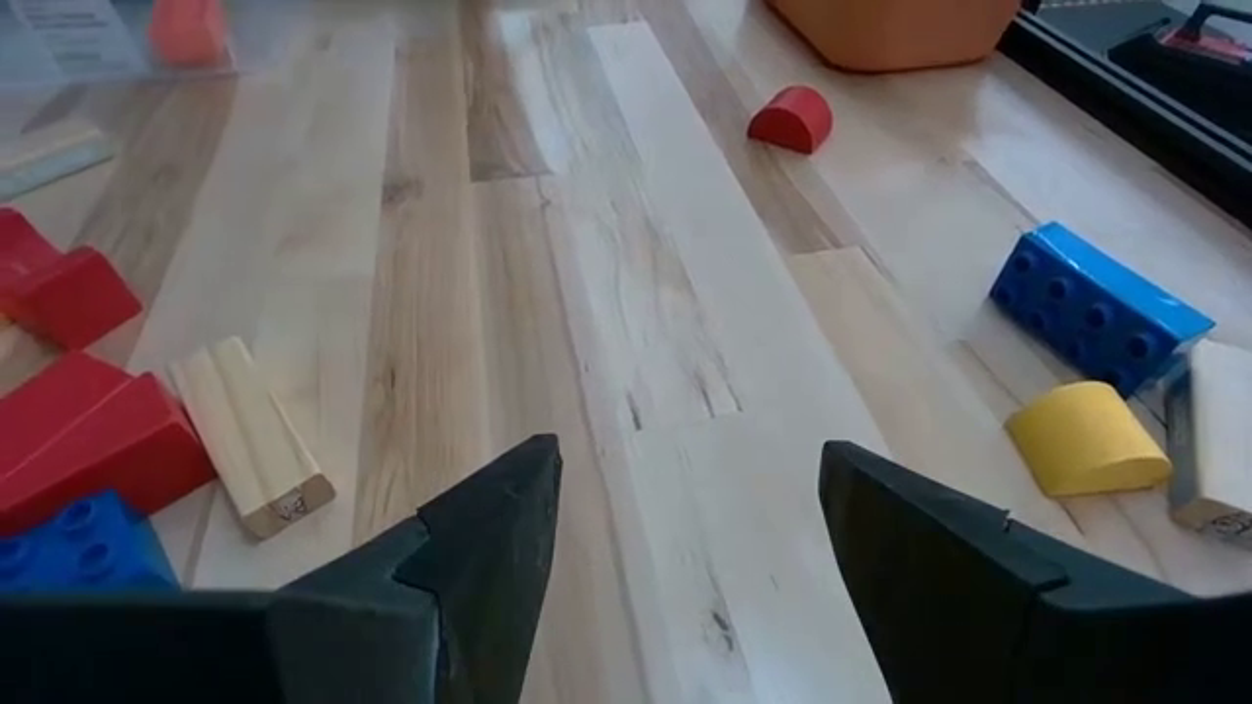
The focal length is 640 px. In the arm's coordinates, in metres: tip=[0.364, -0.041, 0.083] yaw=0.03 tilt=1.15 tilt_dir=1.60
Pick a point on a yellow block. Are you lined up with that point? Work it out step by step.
Yellow block: pixel (1088, 450)
Where the gripper would land, going straight down: (674, 654)
Offset right in the image ≈ 0.130 m
Offset up in the image ≈ 0.055 m
Image right, in the arm's axes = (cos(yaw), sin(yaw)) = (cos(0.03), sin(0.03)) = (1.000, 0.030)
Image up, in the arm's axes = (-sin(yaw), cos(yaw)) = (-0.030, 1.000)
Move = offset right × image right + offset up × image up = 0.130 × (1.000, 0.030) + 0.055 × (-0.030, 1.000) = (0.128, 0.059) m
Goal = tip + move = (0.364, -0.041) + (0.128, 0.059) = (0.492, 0.018) m
Distance to move = √(0.128² + 0.059²) = 0.141 m
Lined up (within 0.02 m)? 0.141 ≥ 0.02, so no
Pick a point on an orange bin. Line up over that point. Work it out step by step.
Orange bin: pixel (871, 36)
Where the gripper would land, going straight down: (674, 654)
Offset right in the image ≈ 0.129 m
Offset up in the image ≈ 0.339 m
Image right, in the arm's axes = (cos(yaw), sin(yaw)) = (cos(0.03), sin(0.03)) = (1.000, 0.030)
Image up, in the arm's axes = (-sin(yaw), cos(yaw)) = (-0.030, 1.000)
Move = offset right × image right + offset up × image up = 0.129 × (1.000, 0.030) + 0.339 × (-0.030, 1.000) = (0.119, 0.343) m
Goal = tip + move = (0.364, -0.041) + (0.119, 0.343) = (0.483, 0.302) m
Distance to move = √(0.119² + 0.343²) = 0.363 m
Lined up already (within 0.02 m)? 0.363 ≥ 0.02, so no
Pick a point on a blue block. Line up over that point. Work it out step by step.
Blue block: pixel (1119, 329)
Where the gripper would land, going straight down: (674, 654)
Offset right in the image ≈ 0.158 m
Offset up in the image ≈ 0.099 m
Image right, in the arm's axes = (cos(yaw), sin(yaw)) = (cos(0.03), sin(0.03)) = (1.000, 0.030)
Image up, in the arm's axes = (-sin(yaw), cos(yaw)) = (-0.030, 1.000)
Move = offset right × image right + offset up × image up = 0.158 × (1.000, 0.030) + 0.099 × (-0.030, 1.000) = (0.155, 0.104) m
Goal = tip + move = (0.364, -0.041) + (0.155, 0.104) = (0.519, 0.063) m
Distance to move = √(0.155² + 0.104²) = 0.187 m
Lined up already (within 0.02 m)? 0.187 ≥ 0.02, so no
